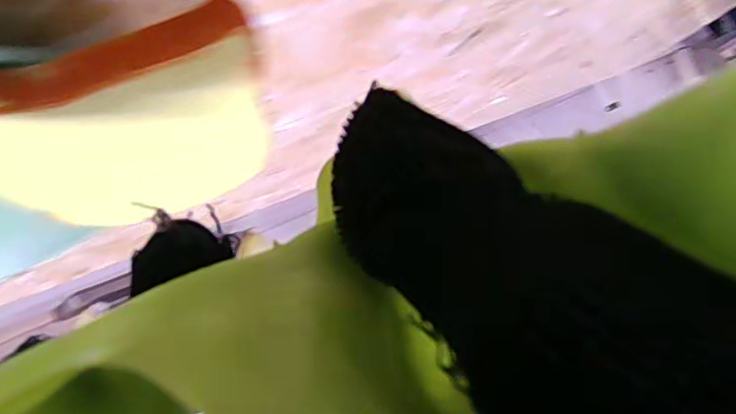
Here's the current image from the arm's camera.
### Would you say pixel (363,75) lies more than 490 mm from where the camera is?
no

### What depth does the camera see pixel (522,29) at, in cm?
approximately 40.8 cm

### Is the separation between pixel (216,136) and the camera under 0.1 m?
no

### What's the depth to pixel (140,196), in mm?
approximately 208 mm

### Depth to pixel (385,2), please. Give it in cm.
approximately 25.1 cm

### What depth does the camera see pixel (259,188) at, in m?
approximately 0.443 m

